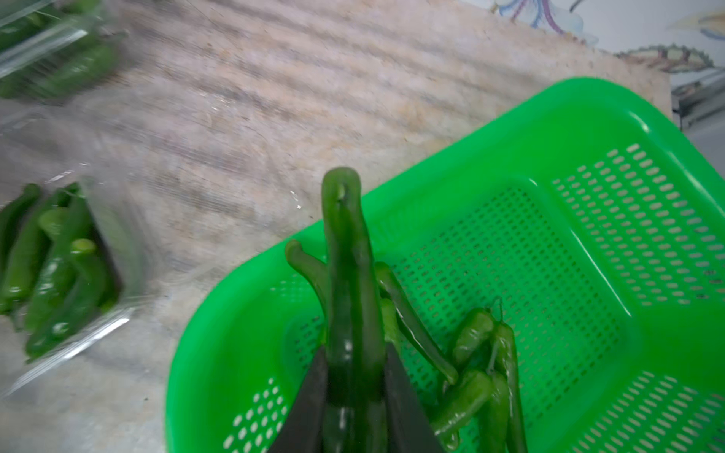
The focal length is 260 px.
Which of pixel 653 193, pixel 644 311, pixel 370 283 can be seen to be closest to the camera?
pixel 370 283

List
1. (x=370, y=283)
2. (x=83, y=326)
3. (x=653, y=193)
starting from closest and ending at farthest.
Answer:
(x=370, y=283)
(x=83, y=326)
(x=653, y=193)

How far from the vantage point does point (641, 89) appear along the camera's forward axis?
36.1 cm

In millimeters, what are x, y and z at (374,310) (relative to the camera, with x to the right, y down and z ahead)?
(4, 26, 87)

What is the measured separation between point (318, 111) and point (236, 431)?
266 mm

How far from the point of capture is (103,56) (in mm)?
229

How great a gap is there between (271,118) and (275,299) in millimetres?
187

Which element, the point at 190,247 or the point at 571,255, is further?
the point at 571,255

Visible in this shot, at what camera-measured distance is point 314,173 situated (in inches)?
10.35

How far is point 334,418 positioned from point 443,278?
0.196 m

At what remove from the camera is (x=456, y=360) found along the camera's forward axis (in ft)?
0.710

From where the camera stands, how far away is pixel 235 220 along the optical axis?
0.788 ft

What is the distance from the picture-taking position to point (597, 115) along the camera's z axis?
0.212 metres

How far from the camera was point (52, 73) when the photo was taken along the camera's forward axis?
21.3 cm

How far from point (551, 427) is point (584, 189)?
0.205 meters

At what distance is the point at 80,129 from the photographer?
0.237m

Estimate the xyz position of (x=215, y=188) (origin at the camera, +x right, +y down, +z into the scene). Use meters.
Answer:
(-0.144, -0.035, 0.244)

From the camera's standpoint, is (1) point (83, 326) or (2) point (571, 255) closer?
(1) point (83, 326)

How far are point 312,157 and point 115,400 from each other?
25.1cm

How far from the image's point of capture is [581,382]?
0.249 m

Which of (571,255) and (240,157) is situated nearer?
(240,157)

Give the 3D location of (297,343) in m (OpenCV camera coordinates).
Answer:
(-0.056, 0.092, 0.218)

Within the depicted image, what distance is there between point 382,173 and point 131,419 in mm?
290
